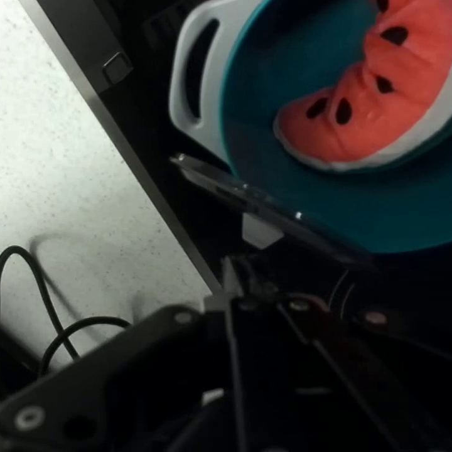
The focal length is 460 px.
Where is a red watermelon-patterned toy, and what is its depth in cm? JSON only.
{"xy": [362, 123], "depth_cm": 18.3}
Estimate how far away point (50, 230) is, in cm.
34.4
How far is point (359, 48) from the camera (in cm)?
20.2
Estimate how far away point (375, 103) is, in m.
0.18
